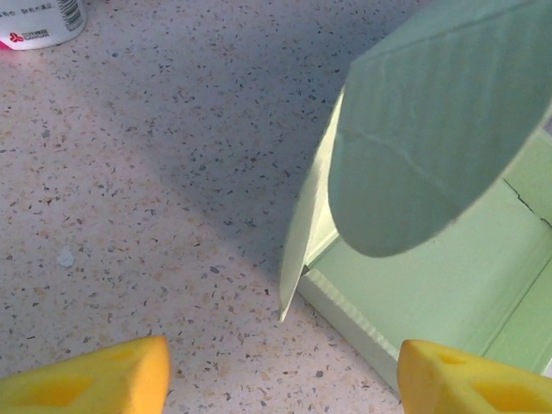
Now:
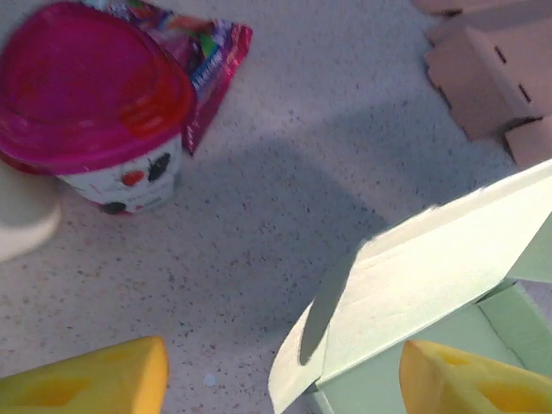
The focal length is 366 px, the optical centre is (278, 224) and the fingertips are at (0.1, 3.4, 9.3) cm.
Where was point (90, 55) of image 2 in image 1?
out of view
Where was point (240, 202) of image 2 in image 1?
[156, 62]
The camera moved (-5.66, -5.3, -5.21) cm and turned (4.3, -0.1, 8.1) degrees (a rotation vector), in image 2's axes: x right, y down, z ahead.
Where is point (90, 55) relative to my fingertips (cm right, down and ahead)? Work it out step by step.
Match in image 1: out of view, so can't triangulate
Depth ≈ 17.7 cm
Right of the camera ≈ -9.2 cm
Down from the camera ≈ -8.3 cm
Offset = (right, down, depth) − fingertips = (-9.2, -8.3, 17.7) − (0.1, 3.4, 9.3) = (-9.3, -11.7, 8.4) cm
Between the fingers? no
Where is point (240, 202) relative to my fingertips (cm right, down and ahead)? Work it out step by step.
Match in image 1: (156, 62)
Lens distortion: small
Corrected for the turn = (156, 62) rotated by (-4.3, 0.1, -8.1) degrees = (141, 112)
Parallax in x = 141 − 240 = -99 px
Pixels from centre = 141 − 278 = -137 px
Depth = (focal length × move right − pixels from centre × move ahead) / parallax = (366 × (-5.66) − (-137) × (-5.21)) / (-99) = (-2071.56 − 713.77) / (-99) = -2785.33 / (-99) = 28.1 cm
Right of the camera = (x − centre x) × depth / focal length = (240 − 278) × 28.1 / 366 = -2.9 cm
Down from the camera = (y − centre y) × depth / focal length = (202 − 224) × 28.1 / 366 = -1.7 cm
Offset = (right, down, depth) − fingertips = (-2.9, -1.7, 28.1) − (0.1, 3.4, 9.3) = (-3.0, -5.1, 18.8) cm
Between the fingers? no
